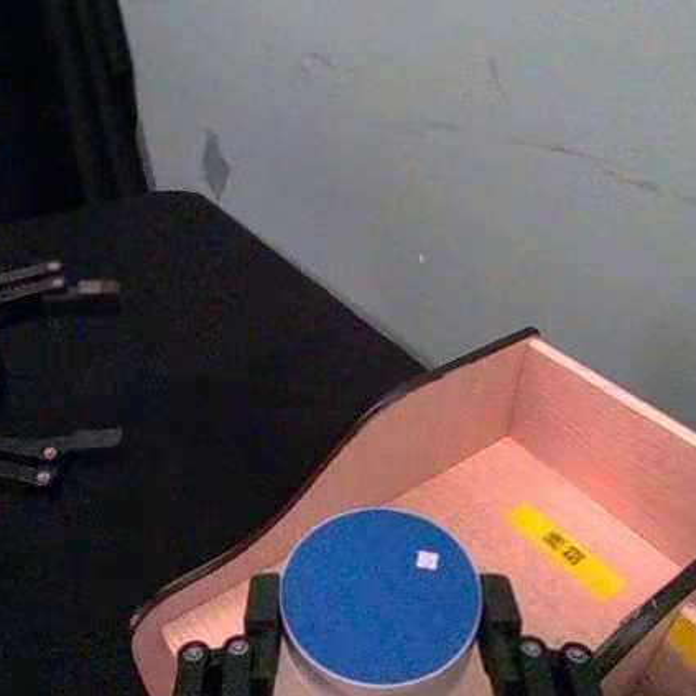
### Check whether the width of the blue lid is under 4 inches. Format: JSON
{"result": true}

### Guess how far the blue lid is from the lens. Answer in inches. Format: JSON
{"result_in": 5.9}

